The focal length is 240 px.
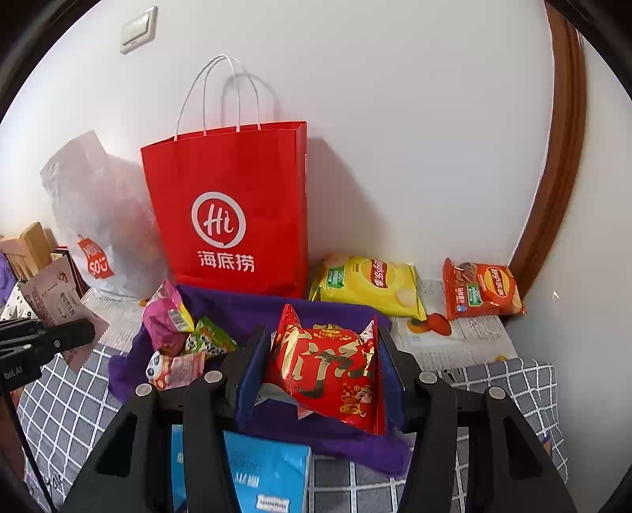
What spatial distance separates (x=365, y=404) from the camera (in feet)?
0.286

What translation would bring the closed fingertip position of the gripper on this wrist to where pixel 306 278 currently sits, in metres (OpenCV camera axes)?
(-0.025, -0.021, 0.267)

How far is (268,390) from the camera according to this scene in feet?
0.302

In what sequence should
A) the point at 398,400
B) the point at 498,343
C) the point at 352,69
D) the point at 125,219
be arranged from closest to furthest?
the point at 398,400 → the point at 352,69 → the point at 125,219 → the point at 498,343

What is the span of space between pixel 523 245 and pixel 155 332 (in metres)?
0.678

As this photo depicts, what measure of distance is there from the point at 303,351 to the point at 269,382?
0.067ft

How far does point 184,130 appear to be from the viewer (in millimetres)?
310

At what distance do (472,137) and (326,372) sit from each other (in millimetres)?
410

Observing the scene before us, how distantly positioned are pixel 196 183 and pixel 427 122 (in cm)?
34.1

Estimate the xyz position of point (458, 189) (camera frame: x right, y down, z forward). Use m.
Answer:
(0.237, -0.137, 0.357)

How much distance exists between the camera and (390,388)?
0.081m

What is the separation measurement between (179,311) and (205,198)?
15.3 centimetres

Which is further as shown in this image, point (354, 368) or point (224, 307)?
point (224, 307)

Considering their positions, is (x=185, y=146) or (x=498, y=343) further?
(x=498, y=343)

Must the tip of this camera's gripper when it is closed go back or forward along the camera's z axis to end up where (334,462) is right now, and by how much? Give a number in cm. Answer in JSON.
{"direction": "forward", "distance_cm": 6.7}

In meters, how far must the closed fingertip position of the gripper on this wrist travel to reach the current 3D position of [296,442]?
0.142

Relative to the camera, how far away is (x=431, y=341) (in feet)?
1.108

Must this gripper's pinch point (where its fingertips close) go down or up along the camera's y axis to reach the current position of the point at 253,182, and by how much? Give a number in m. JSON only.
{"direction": "up", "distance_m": 0.136}

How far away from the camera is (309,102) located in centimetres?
29.3

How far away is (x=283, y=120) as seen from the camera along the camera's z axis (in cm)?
31.1

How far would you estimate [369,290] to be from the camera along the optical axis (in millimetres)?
372

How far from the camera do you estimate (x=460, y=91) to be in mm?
254

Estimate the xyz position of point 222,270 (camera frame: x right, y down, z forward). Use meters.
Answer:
(-0.148, 0.003, 0.346)

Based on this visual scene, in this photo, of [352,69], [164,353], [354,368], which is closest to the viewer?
[354,368]

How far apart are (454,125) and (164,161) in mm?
424

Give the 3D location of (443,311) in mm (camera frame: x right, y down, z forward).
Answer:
(220, 77, 395)

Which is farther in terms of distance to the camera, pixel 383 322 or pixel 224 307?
pixel 224 307
